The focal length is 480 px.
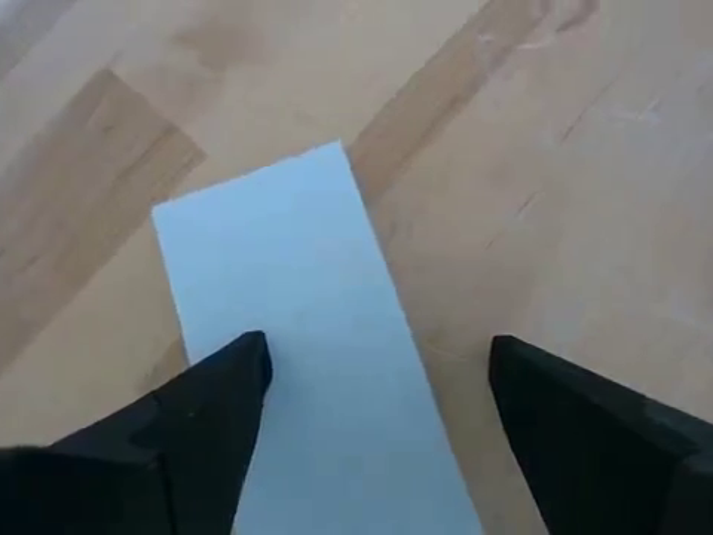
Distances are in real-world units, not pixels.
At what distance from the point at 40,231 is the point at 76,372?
0.03 metres

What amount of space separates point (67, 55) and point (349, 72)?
0.07 m

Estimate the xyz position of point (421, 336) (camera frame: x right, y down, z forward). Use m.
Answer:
(0.012, 0.013, 0.094)

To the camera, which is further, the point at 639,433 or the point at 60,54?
the point at 60,54

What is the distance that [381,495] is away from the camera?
0.09 metres

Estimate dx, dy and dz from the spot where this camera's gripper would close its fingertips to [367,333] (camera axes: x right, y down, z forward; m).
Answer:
(0.001, -0.007, -0.016)

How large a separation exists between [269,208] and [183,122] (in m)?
0.03

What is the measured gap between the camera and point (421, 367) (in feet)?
0.30

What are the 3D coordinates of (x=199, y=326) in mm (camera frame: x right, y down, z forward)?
(-32, 12, 96)

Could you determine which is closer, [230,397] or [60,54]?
[230,397]

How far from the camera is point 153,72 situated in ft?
0.35

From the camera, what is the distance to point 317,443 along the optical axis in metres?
0.09

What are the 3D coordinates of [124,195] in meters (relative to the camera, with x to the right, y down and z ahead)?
(-0.053, -0.016, 0.105)

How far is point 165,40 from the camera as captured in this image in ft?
0.36

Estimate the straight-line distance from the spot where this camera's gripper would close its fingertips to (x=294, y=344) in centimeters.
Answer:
2.1

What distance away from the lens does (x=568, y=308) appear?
0.10 meters

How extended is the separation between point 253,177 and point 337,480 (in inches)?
2.45

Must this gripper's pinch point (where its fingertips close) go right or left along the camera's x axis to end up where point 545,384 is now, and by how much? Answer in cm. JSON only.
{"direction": "right", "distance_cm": 2.9}

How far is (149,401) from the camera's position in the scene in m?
0.07

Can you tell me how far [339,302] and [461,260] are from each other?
0.083 feet

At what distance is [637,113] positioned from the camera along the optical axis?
0.10 meters

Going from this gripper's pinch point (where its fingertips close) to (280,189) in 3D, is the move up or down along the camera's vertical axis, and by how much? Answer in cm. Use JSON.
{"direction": "up", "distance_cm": 3.6}

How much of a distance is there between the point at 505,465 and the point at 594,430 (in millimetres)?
25

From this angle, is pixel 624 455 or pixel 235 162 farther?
pixel 235 162

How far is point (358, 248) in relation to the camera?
0.315ft
